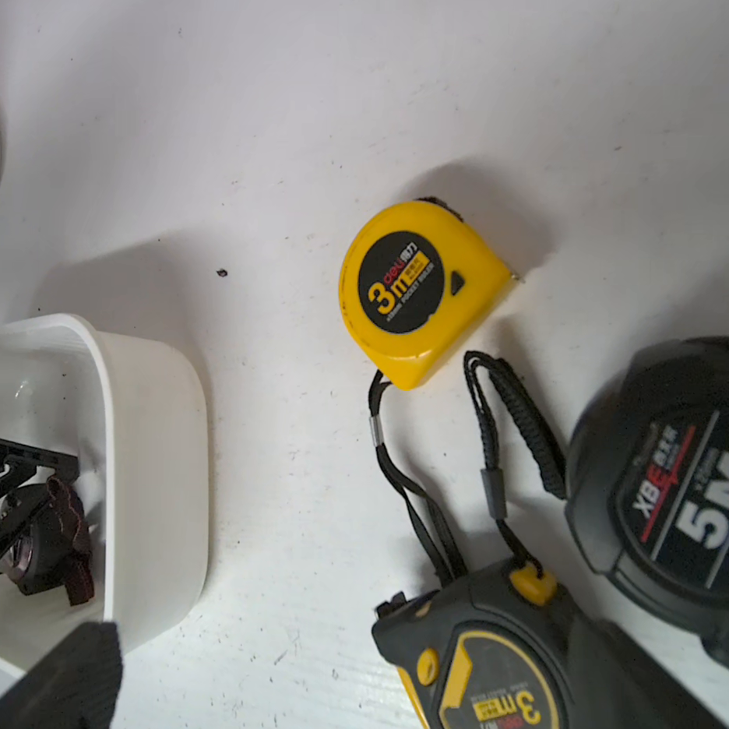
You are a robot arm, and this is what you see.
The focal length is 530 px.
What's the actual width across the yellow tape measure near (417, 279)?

It measures about 5.6 cm.

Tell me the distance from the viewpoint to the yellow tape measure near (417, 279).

Roughly 18.9 cm from the viewpoint.

